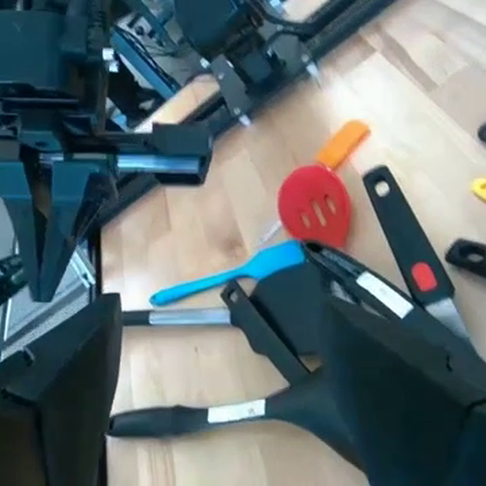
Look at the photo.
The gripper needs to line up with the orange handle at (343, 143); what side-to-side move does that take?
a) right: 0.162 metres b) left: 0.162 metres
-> a
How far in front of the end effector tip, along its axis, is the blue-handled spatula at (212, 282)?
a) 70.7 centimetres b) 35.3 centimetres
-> b
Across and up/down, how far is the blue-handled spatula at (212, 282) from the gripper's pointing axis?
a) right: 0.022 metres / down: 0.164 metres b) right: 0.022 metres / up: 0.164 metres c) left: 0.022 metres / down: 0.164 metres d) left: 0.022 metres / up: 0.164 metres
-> a
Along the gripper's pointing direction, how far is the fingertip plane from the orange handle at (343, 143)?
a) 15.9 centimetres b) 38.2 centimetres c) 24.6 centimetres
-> b
